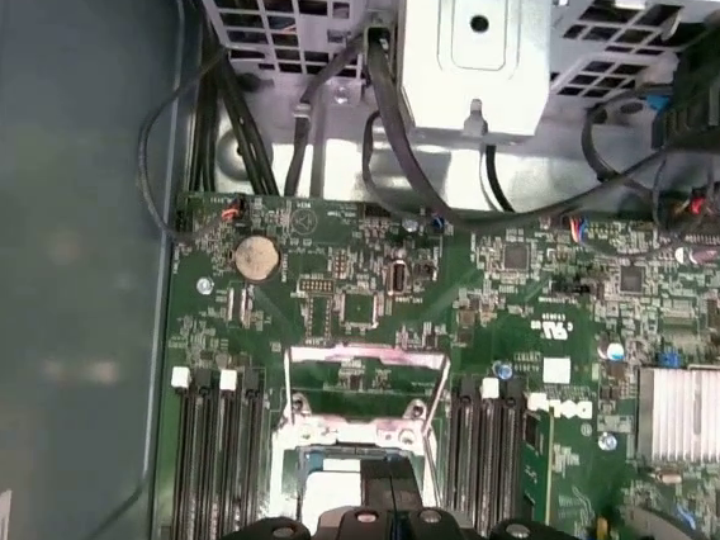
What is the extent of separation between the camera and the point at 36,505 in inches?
5.48

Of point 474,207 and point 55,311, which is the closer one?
point 55,311

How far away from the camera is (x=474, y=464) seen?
0.758 feet

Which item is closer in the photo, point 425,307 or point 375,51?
point 375,51

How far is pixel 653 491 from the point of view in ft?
0.782

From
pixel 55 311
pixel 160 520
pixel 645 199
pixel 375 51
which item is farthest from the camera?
pixel 645 199

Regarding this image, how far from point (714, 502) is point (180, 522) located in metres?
0.252

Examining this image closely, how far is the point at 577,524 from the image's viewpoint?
0.236 metres

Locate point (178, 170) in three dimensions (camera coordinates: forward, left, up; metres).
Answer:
(0.239, 0.087, 0.047)

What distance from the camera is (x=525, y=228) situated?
243 millimetres

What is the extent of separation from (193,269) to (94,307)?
0.225 feet

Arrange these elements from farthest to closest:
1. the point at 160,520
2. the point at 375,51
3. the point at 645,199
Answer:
the point at 645,199
the point at 160,520
the point at 375,51

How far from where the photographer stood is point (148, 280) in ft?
0.707

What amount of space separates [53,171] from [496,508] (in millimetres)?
223

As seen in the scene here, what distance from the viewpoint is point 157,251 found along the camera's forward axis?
0.733ft

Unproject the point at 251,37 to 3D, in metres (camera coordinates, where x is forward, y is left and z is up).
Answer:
(0.215, 0.046, 0.100)

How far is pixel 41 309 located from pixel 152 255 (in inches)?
3.26

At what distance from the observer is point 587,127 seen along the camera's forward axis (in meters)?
0.235

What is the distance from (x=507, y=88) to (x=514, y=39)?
1.6cm

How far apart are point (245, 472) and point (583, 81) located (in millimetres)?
241

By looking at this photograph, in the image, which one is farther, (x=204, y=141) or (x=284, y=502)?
(x=204, y=141)

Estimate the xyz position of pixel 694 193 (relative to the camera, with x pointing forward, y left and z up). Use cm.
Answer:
(24.3, -16.2, 3.7)

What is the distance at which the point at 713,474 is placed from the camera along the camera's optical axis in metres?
0.240
